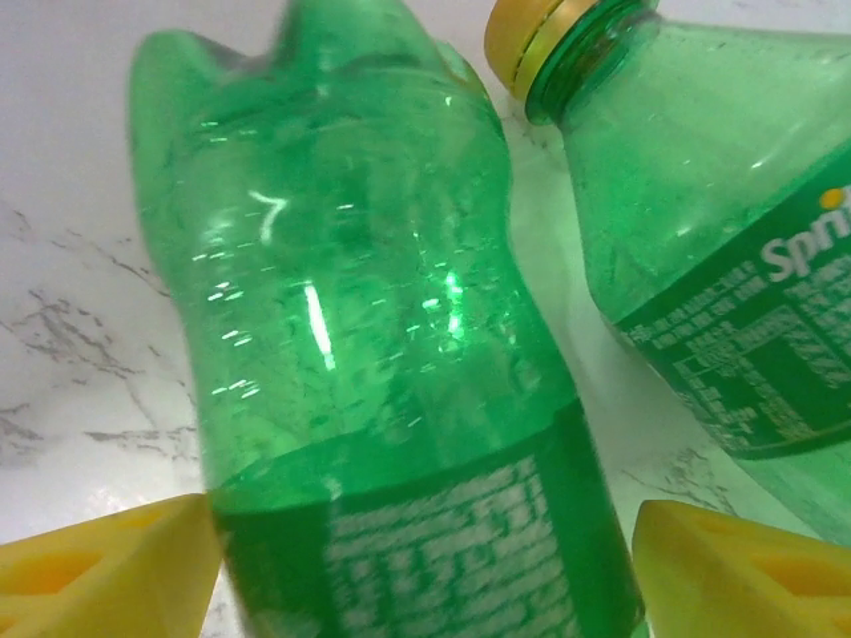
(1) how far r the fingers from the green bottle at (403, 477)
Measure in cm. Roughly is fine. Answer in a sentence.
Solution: That's about 3 centimeters.
